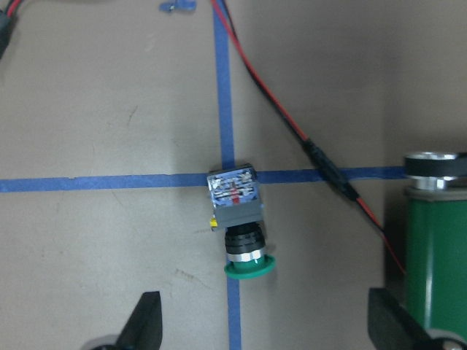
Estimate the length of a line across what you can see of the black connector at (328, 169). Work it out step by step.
Real span ~ 6.1 cm
Opposite edges: (303, 141), (355, 200)
Span in the image = sqrt((355 - 303)**2 + (200 - 141)**2) = 79 px
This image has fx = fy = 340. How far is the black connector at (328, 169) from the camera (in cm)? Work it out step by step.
Distance from the camera = focal length * real span / span in the image = 340 * 6.1 / 79 = 26.3 cm
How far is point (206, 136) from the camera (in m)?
0.257
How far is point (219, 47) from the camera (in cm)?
24.9
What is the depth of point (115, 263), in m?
0.267
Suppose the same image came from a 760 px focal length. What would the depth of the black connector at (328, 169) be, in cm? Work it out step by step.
Distance from the camera = focal length * real span / span in the image = 760 * 6.1 / 79 = 58.7 cm
